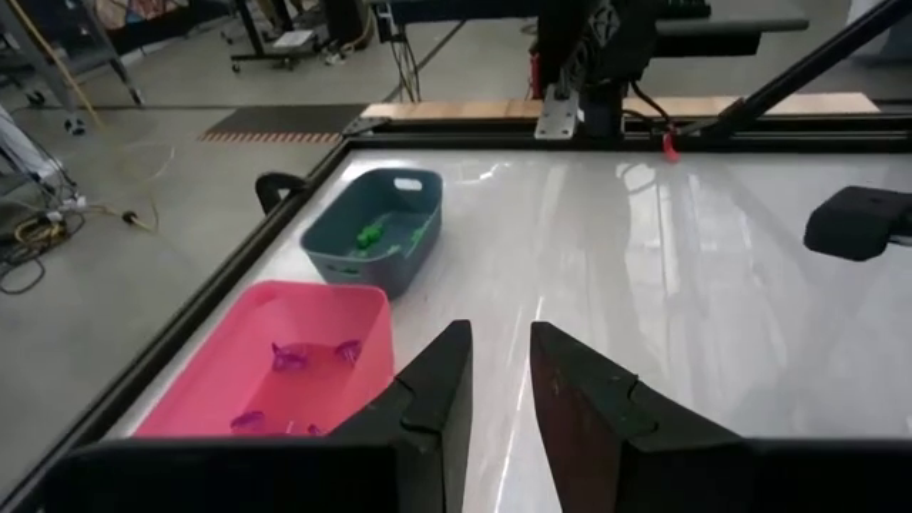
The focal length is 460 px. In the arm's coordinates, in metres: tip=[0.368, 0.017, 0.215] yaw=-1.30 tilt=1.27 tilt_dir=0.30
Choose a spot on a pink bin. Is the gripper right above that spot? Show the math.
Pink bin: pixel (287, 358)
Going straight down, the gripper lands: below the picture
Offset right in the picture ≈ -0.179 m
Offset up in the picture ≈ 0.186 m
Picture right, in the arm's axes = (cos(yaw), sin(yaw)) = (cos(-1.30), sin(-1.30)) = (0.267, -0.964)
Picture up, in the arm's axes = (-sin(yaw), cos(yaw)) = (0.964, 0.267)
Move = offset right × picture right + offset up × picture up = -0.179 × (0.267, -0.964) + 0.186 × (0.964, 0.267) = (0.132, 0.222) m
Goal = tip + move = (0.368, 0.017) + (0.132, 0.222) = (0.500, 0.239) m
Distance to move = √(0.132² + 0.222²) = 0.258 m
Lined up (within 0.02 m)? 0.258 ≥ 0.02, so no
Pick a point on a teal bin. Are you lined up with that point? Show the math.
Teal bin: pixel (374, 235)
Going straight down, the gripper lands: below the picture
Offset right in the picture ≈ -0.124 m
Offset up in the picture ≈ 0.345 m
Picture right, in the arm's axes = (cos(yaw), sin(yaw)) = (cos(-1.30), sin(-1.30)) = (0.267, -0.964)
Picture up, in the arm's axes = (-sin(yaw), cos(yaw)) = (0.964, 0.267)
Move = offset right × picture right + offset up × picture up = -0.124 × (0.267, -0.964) + 0.345 × (0.964, 0.267) = (0.299, 0.212) m
Goal = tip + move = (0.368, 0.017) + (0.299, 0.212) = (0.667, 0.229) m
Distance to move = √(0.299² + 0.212²) = 0.367 m
Lined up (within 0.02 m)? 0.367 ≥ 0.02, so no
